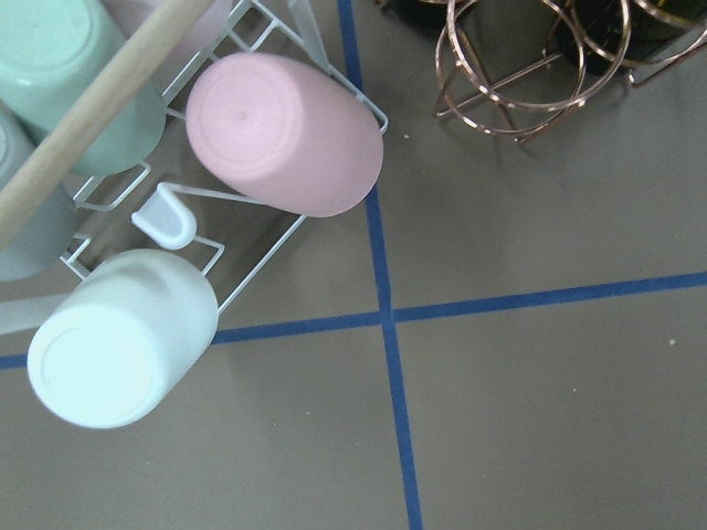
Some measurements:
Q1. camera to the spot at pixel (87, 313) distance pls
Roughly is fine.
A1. 8in

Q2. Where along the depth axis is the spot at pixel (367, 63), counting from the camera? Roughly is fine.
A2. 14in

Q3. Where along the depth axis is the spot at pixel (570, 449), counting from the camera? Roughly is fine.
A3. 14in

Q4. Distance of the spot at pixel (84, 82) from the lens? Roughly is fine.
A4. 9in

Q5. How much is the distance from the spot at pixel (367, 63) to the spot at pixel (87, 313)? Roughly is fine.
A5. 10in

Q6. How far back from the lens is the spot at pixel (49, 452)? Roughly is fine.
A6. 15in

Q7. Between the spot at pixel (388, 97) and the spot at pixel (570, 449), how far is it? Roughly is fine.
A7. 11in

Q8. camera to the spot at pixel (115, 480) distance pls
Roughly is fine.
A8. 15in

